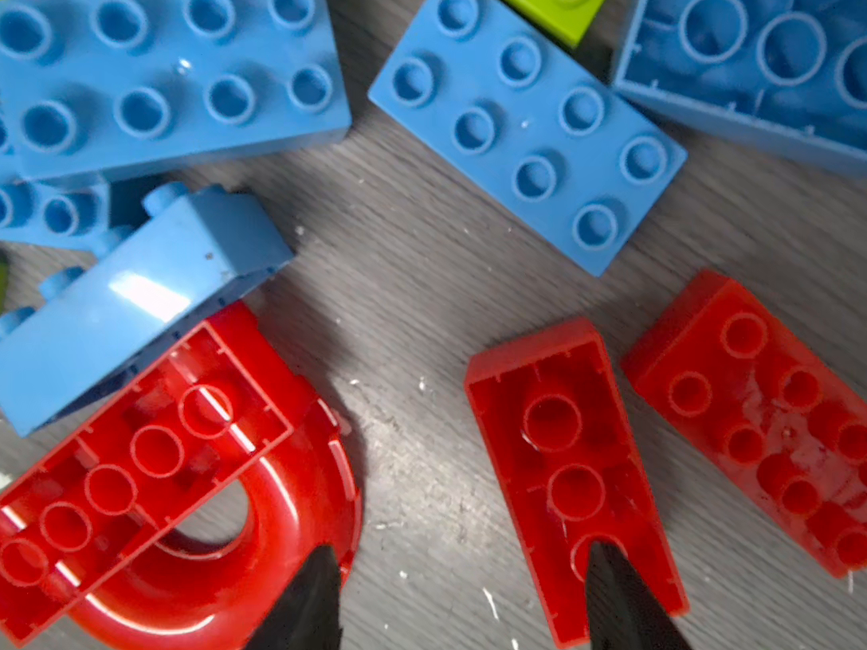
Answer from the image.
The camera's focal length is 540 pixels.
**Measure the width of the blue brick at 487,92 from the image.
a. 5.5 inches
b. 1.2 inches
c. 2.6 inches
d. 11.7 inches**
b. 1.2 inches

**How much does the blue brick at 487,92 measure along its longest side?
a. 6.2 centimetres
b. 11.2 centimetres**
a. 6.2 centimetres

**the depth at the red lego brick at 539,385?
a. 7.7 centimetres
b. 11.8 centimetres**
b. 11.8 centimetres

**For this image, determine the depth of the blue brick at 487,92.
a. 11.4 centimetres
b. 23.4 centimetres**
a. 11.4 centimetres

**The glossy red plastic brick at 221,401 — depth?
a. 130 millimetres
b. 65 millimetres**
a. 130 millimetres

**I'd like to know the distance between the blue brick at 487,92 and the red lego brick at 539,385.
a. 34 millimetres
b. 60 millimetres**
b. 60 millimetres

